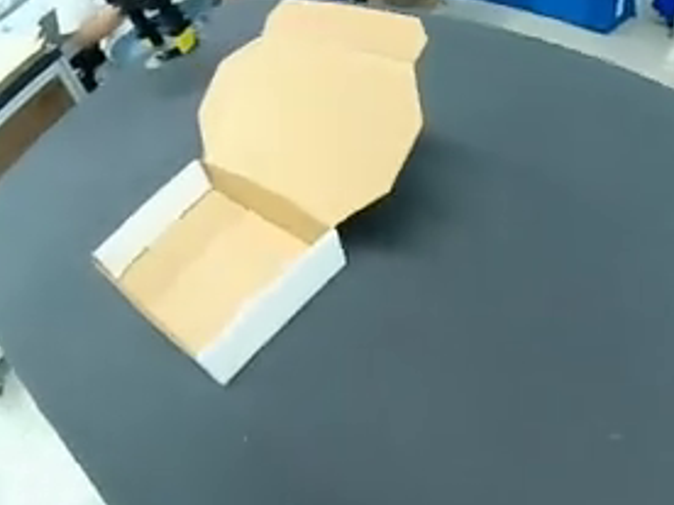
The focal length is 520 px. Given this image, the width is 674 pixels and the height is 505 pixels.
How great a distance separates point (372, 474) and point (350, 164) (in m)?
0.23

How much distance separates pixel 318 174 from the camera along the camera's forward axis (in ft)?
1.36

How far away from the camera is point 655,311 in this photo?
33.6cm

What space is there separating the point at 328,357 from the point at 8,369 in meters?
1.68

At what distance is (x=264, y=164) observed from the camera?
0.46 m

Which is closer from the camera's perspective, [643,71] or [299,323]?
[299,323]

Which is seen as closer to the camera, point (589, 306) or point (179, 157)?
point (589, 306)

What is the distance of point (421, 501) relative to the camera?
11.41 inches

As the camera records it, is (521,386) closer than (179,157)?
Yes

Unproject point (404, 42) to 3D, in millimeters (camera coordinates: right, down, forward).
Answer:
(47, -170, 385)

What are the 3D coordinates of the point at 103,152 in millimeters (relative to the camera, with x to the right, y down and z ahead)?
(-329, -158, 674)

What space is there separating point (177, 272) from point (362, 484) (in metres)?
0.27

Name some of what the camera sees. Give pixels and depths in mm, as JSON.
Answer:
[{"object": "box", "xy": [233, 237], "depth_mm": 481}]

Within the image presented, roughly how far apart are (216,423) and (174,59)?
26.69 inches

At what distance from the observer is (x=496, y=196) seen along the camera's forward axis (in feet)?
1.45

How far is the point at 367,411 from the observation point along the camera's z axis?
1.111ft

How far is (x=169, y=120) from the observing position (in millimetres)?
671

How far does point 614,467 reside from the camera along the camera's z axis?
27.2cm
